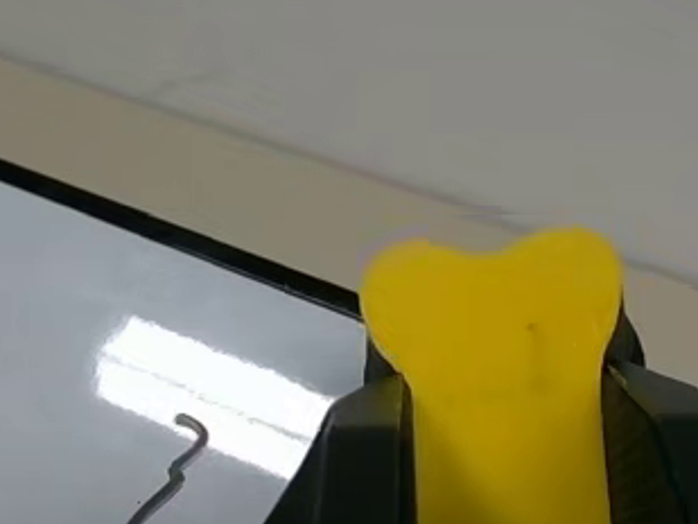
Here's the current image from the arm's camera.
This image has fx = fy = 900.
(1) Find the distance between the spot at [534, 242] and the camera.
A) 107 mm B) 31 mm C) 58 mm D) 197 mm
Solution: A
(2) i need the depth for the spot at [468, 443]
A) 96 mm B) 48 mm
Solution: A
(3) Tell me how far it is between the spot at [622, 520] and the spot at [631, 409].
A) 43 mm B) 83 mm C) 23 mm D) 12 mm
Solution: D
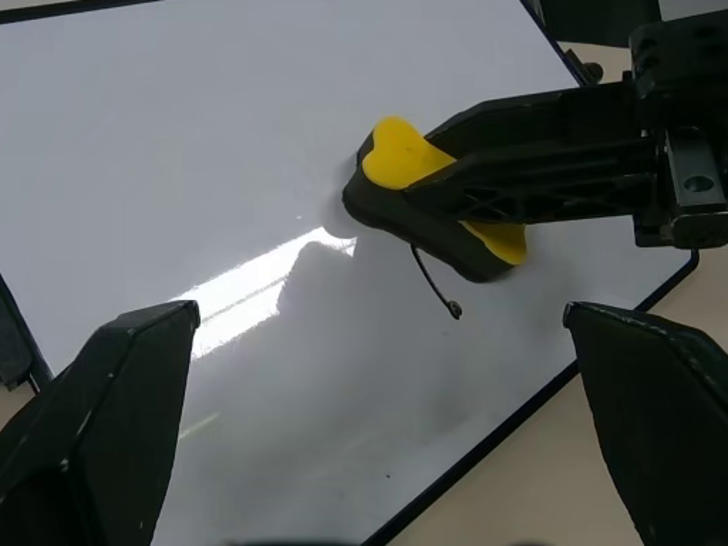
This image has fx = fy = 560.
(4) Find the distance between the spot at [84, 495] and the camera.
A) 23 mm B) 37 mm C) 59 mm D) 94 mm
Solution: C
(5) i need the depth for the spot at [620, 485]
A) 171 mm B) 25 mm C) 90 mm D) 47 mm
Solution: C
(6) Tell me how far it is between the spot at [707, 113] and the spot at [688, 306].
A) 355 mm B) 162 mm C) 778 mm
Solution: B
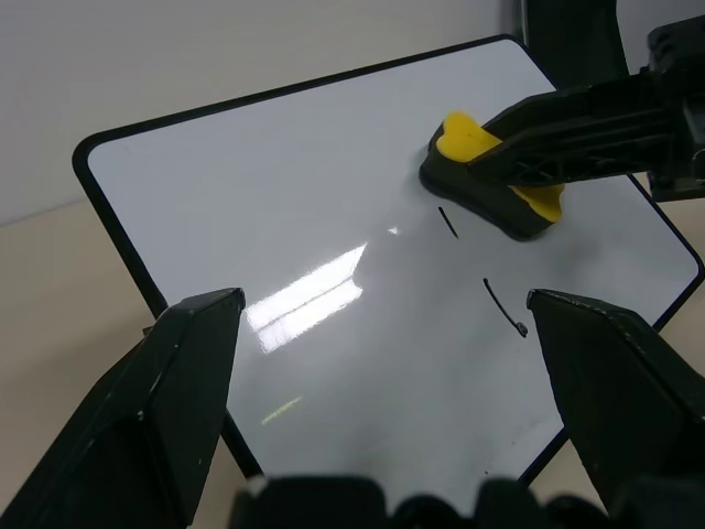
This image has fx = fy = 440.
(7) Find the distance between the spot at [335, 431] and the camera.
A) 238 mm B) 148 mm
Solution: B
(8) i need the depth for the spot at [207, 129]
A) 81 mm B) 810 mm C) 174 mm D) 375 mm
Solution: C
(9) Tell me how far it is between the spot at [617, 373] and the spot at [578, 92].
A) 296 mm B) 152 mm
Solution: B
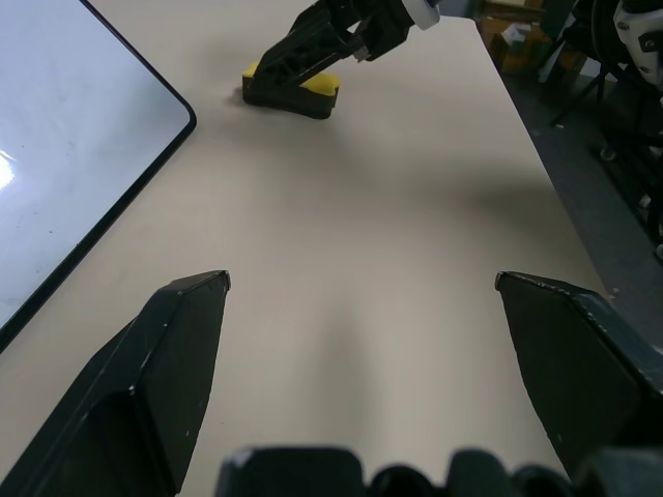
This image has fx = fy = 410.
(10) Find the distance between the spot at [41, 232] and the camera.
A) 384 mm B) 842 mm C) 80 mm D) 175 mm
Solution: D
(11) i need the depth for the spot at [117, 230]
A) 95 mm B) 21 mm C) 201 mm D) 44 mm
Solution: C
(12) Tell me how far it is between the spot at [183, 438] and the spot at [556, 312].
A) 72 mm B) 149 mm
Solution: A
